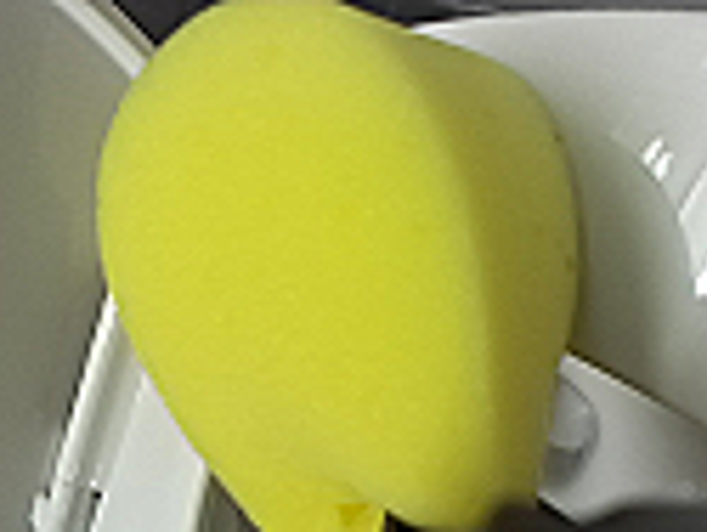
<question>How much distance separates the camera from the surface at (31,399)? Measure in centimeters.</question>
<answer>around 24.8 centimetres</answer>
<question>I need to know if the surface at (53,461) is closer than 20 centimetres to the camera.</question>
<answer>nope</answer>
<question>How far back from the lens is the surface at (53,444)? Measure in centimeters.</question>
<answer>around 25.8 centimetres</answer>
<question>What's the range from the camera to the surface at (70,500)? Measure in centimeters.</question>
<answer>around 25.4 centimetres</answer>
<question>Give the depth of the surface at (8,438) relative to the camera. Measure in centimeters.</question>
<answer>around 24.5 centimetres</answer>
<question>Give me the direct distance from the surface at (8,438) to the surface at (53,444). Measure in centimeters.</question>
<answer>around 2.1 centimetres</answer>
